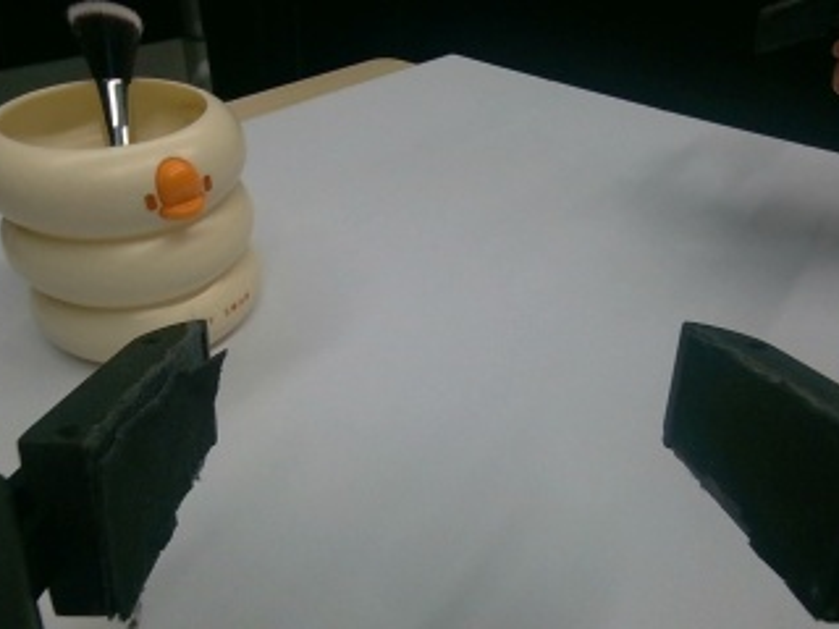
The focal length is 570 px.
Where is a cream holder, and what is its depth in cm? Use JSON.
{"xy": [127, 216], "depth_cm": 20.1}
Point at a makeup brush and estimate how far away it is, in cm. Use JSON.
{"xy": [106, 24], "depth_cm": 23.5}
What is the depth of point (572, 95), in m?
0.578
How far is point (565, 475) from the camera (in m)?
0.225
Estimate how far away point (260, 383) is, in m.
0.253
